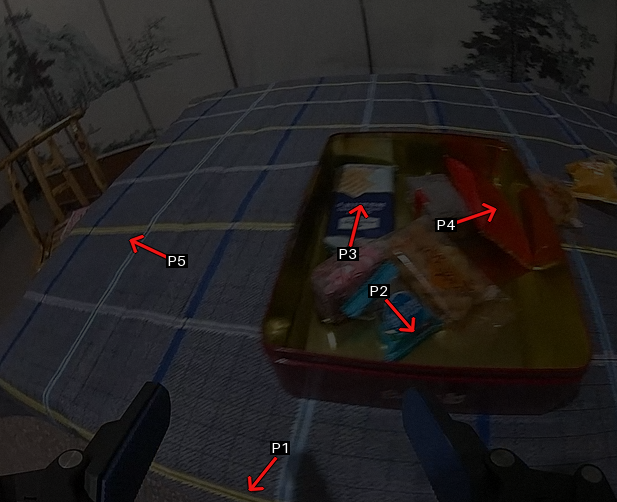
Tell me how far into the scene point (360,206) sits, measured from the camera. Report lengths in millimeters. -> 283
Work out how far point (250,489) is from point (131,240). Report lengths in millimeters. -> 281
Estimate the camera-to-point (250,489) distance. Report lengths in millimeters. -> 153
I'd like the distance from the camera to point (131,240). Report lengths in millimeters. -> 338
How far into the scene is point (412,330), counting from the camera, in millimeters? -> 192
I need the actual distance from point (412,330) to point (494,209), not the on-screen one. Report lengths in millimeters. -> 122
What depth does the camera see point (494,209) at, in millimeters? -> 238
